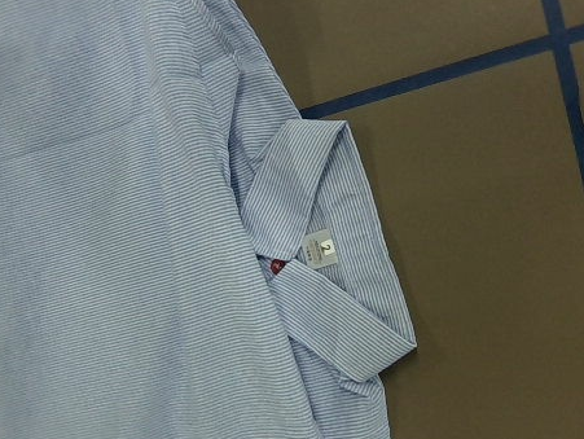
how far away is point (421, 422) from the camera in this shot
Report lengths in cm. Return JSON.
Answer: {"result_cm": 40.7}
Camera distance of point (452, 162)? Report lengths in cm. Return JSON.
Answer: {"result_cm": 40.4}
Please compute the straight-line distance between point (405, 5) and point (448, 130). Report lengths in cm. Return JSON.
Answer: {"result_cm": 9.2}
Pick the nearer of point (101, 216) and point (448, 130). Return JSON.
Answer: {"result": "point (448, 130)"}
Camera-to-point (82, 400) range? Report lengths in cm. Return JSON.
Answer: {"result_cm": 48.4}
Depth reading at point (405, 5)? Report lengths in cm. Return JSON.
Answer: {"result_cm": 41.7}
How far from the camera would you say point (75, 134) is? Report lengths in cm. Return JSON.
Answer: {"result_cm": 47.5}
